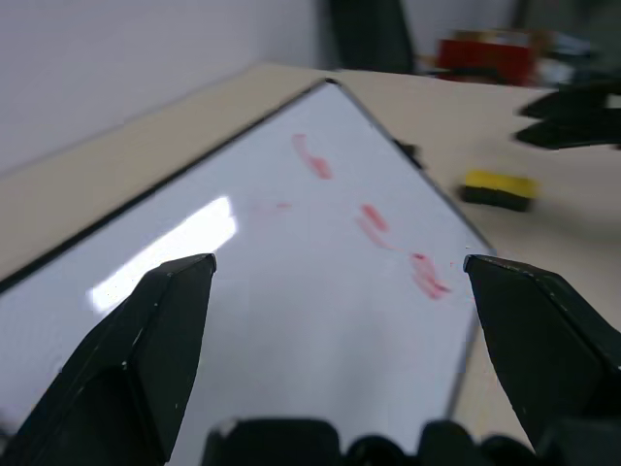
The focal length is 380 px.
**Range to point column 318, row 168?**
Estimated at 24.4 centimetres.

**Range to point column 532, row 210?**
Estimated at 39.4 centimetres.

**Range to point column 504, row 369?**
Estimated at 8.5 centimetres.

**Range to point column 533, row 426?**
Estimated at 7.5 centimetres.

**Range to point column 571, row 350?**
Estimated at 6.5 centimetres.

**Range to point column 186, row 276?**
Estimated at 8.4 centimetres.

